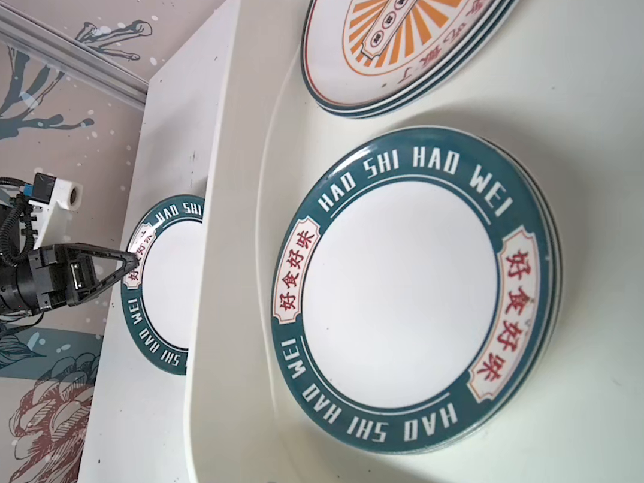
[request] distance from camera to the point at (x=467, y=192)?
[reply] 24.0 centimeters
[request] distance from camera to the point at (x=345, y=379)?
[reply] 26.2 centimeters
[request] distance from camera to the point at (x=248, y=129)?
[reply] 32.6 centimeters
